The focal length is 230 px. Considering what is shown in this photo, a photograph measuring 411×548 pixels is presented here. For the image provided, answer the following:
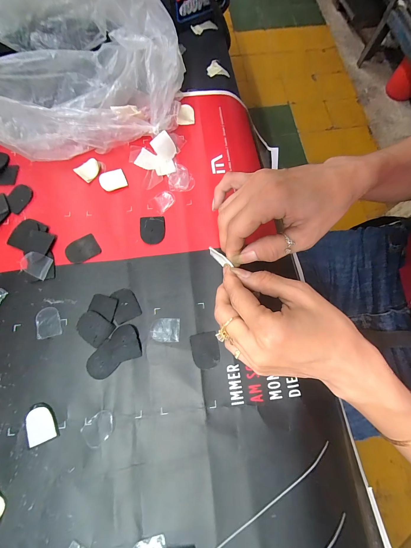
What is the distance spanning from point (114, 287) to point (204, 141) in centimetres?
21.4

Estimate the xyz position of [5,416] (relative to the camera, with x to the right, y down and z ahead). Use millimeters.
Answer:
(-186, 133, 219)

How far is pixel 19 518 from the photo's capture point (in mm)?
197

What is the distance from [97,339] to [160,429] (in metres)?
0.105

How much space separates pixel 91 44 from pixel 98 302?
1.053 ft

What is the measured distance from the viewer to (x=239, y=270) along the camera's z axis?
20.5 centimetres

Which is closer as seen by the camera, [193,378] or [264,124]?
[193,378]

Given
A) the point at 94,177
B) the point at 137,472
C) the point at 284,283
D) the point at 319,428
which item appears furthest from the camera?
the point at 94,177

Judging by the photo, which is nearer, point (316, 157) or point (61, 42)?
point (61, 42)

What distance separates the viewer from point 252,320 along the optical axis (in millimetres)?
165

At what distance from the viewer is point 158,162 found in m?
0.289

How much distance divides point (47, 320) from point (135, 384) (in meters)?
0.111

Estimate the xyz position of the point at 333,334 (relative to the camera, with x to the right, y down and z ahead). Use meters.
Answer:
(0.092, 0.043, 0.167)

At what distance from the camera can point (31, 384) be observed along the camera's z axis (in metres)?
0.225

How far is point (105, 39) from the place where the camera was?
0.921ft

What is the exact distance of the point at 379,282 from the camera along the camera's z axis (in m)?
0.353

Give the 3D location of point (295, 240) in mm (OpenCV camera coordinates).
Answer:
(72, -27, 188)

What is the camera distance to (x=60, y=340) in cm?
23.5

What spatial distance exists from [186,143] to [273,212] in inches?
7.42

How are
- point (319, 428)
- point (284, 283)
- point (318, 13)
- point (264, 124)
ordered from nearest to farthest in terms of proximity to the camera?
1. point (284, 283)
2. point (319, 428)
3. point (264, 124)
4. point (318, 13)

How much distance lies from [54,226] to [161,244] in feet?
0.404

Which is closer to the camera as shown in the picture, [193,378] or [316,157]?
[193,378]

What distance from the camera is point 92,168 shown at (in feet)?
0.931
